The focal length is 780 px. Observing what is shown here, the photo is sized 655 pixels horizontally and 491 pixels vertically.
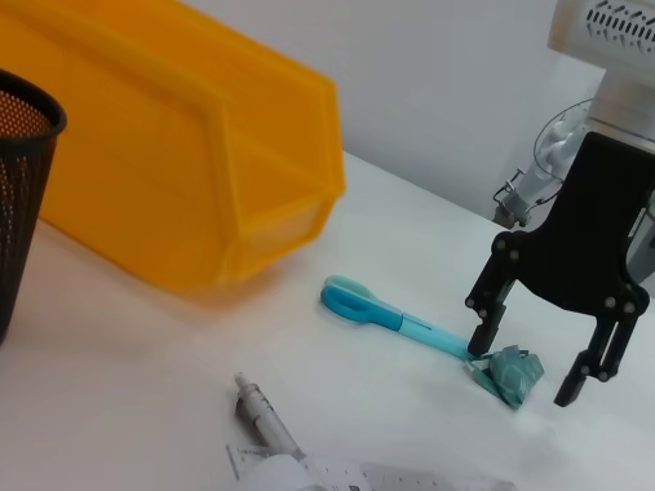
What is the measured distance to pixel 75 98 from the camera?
40.4 cm

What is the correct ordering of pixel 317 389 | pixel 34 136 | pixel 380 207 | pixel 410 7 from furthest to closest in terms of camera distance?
1. pixel 410 7
2. pixel 380 207
3. pixel 317 389
4. pixel 34 136

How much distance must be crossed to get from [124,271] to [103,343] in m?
0.070

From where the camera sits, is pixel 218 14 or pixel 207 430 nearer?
pixel 207 430

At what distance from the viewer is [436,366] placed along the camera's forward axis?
1.539 ft

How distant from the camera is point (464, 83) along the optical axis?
79.1cm

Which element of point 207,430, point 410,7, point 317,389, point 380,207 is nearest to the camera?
point 207,430

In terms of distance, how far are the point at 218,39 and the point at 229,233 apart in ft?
0.564

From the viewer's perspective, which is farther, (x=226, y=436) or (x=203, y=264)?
(x=203, y=264)

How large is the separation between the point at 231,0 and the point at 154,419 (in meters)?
0.574

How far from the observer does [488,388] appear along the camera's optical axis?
467 millimetres

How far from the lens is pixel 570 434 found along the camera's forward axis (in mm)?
459

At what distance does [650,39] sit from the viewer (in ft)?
1.079

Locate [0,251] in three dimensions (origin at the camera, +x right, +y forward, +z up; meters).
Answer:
(-0.126, 0.309, -0.002)

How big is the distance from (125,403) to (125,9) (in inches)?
11.50

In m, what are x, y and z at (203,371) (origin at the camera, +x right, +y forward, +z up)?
(-0.059, 0.378, -0.060)

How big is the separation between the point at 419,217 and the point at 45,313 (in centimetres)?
39.7

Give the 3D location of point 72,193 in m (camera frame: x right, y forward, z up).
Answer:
(-0.136, 0.427, 0.028)

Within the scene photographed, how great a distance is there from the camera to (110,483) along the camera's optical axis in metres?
0.294

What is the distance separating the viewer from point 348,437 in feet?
1.229

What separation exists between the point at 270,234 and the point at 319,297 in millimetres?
82

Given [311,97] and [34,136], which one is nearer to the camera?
[34,136]

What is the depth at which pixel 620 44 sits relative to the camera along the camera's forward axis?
1.105 feet
